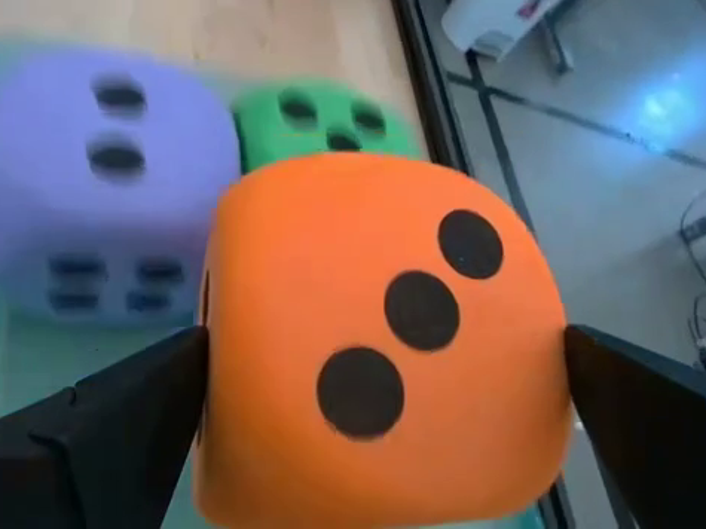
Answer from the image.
[INFO] gripper advance to level with the translucent green tray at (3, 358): 6.4 cm
[INFO] gripper nearer the orange die at (387, 415) vs the green die at (300, 118): the orange die
[INFO] fingertip plane to the purple die at (106, 171): 5.3 cm
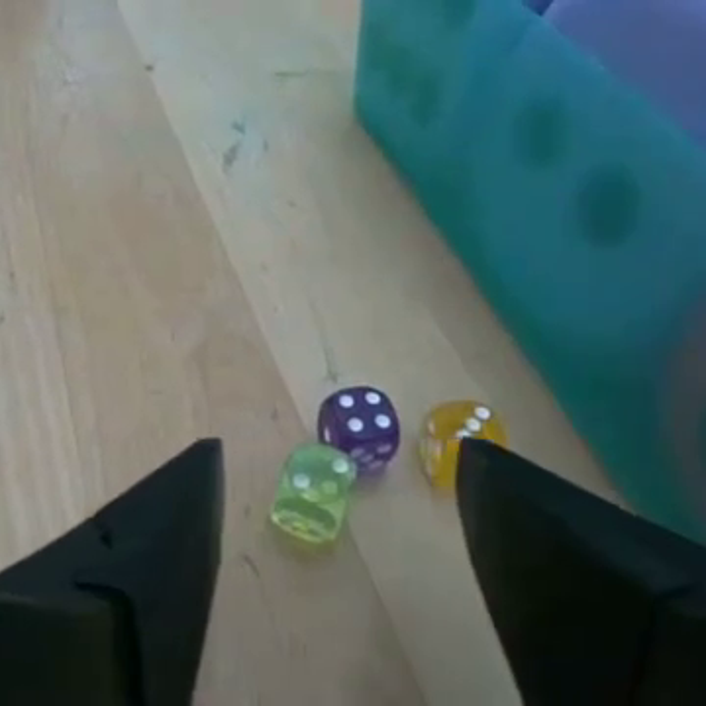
[INFO] gripper advance to level with the yellow die at (459, 420): 2.5 cm
[INFO] fingertip plane to the tiny purple die at (359, 428): 1.9 cm
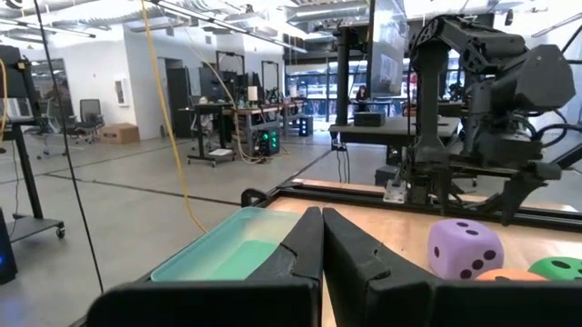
[INFO] gripper advance to level with the purple die at (466, 248): 25.7 cm
[INFO] fingertip plane to the green die at (558, 268): 18.2 cm
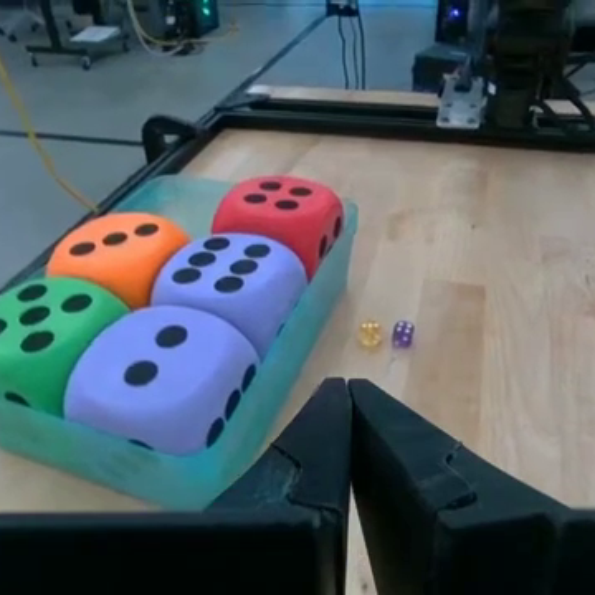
[INFO] gripper advance to level with the purple dice at (166, 369): 13.8 cm
[INFO] fingertip plane to the red die at (283, 207): 28.5 cm
